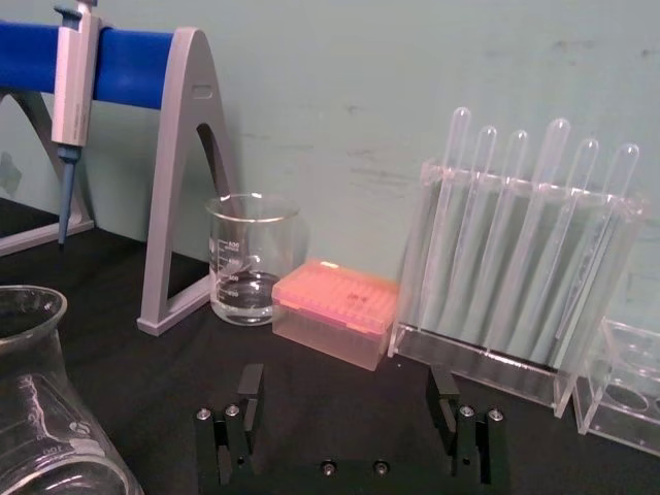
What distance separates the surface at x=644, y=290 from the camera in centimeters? 34.4 centimetres
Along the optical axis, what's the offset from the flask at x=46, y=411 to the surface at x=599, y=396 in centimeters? 14.1 centimetres
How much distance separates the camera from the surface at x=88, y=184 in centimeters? 59.5 centimetres
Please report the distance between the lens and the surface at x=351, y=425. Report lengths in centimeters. 30.8 centimetres
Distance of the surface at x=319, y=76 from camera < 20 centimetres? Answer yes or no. no
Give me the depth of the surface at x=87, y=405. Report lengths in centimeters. 30.2 centimetres
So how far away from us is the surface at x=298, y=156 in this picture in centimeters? 44.0 centimetres
